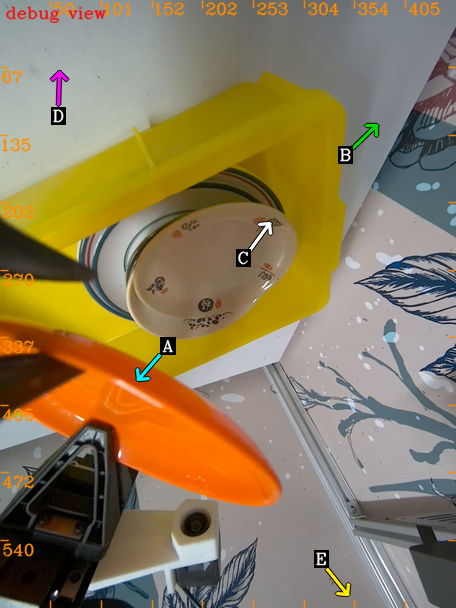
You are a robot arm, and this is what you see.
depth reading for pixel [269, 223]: 23.1 cm
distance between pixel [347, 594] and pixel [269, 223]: 74.7 cm
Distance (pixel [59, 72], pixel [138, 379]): 21.0 cm
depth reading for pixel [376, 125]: 27.4 cm
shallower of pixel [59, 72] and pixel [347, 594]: pixel [59, 72]
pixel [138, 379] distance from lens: 7.3 cm
